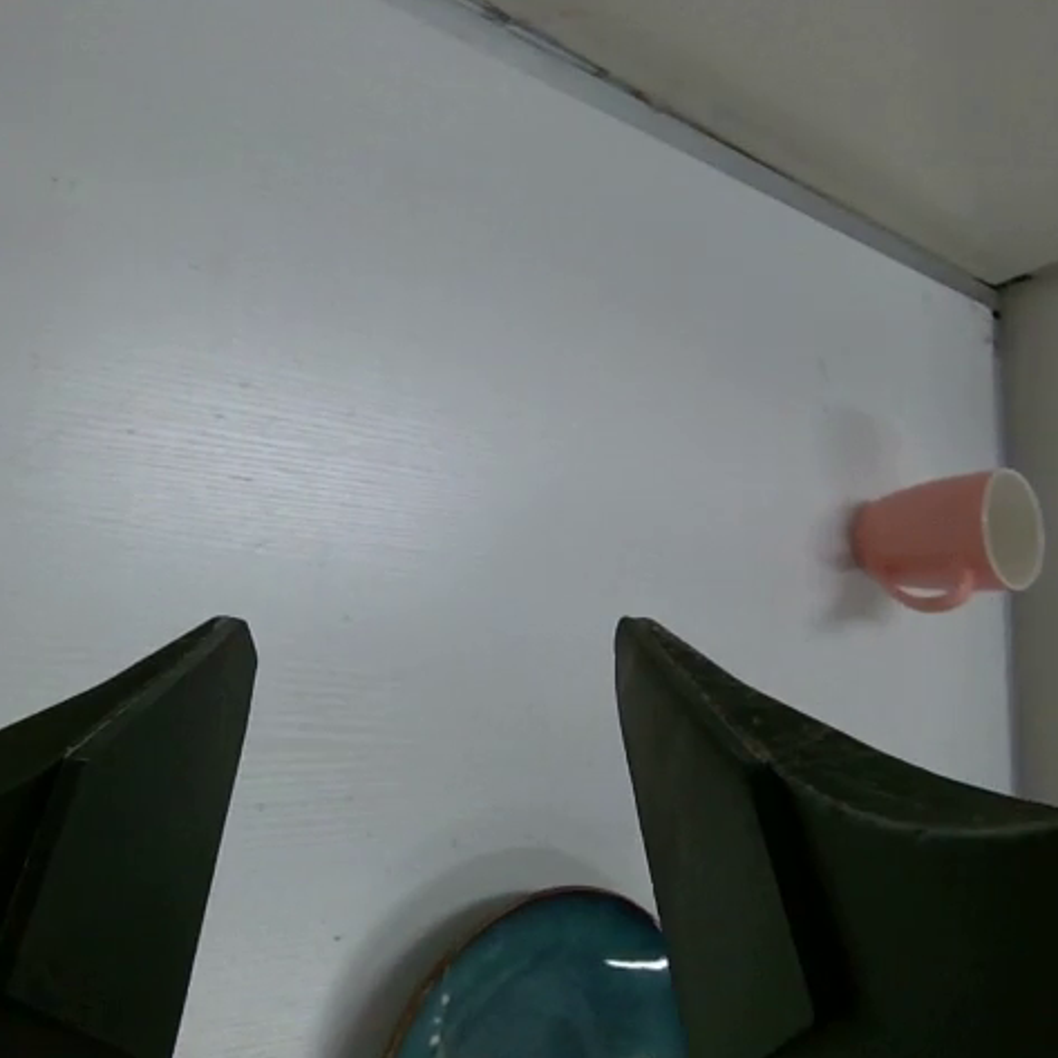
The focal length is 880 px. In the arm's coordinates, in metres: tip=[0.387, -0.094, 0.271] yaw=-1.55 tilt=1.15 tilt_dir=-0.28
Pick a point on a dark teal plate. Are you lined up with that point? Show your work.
Dark teal plate: pixel (562, 983)
Spot straight below the gripper: (108, 669)
Gap right in the picture: about 0.227 m
Gap up in the picture: about -0.158 m
Picture right, in the arm's axes = (cos(yaw), sin(yaw)) = (cos(-1.55), sin(-1.55)) = (0.021, -1.000)
Picture up, in the arm's axes = (-sin(yaw), cos(yaw)) = (1.000, 0.021)
Move = gap right * picture right + gap up * picture up = 0.227 * (0.021, -1.000) + (-0.158) * (1.000, 0.021) = (-0.153, -0.230) m
New position = tip + move = (0.387, -0.094) + (-0.153, -0.230) = (0.234, -0.324) m
Distance to move = sqrt((-0.153)^2 + (-0.230)^2) = 0.276 m
Lined up (within 0.02 m)? 0.276 >= 0.02, so no
